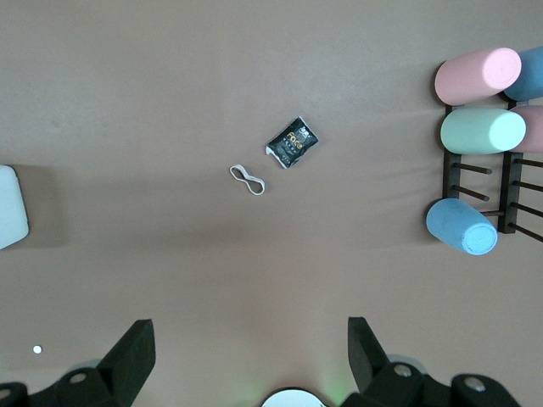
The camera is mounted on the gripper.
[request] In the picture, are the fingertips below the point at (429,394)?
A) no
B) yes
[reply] A) no
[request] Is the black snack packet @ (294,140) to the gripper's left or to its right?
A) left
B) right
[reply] B) right
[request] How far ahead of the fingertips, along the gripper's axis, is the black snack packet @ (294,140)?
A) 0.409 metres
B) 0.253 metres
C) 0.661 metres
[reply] A) 0.409 metres
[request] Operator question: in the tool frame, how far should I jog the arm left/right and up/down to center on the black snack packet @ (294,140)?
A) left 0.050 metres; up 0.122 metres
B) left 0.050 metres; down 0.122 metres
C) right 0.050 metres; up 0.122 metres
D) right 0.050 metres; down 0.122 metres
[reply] C) right 0.050 metres; up 0.122 metres
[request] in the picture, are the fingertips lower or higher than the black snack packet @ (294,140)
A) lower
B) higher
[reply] A) lower
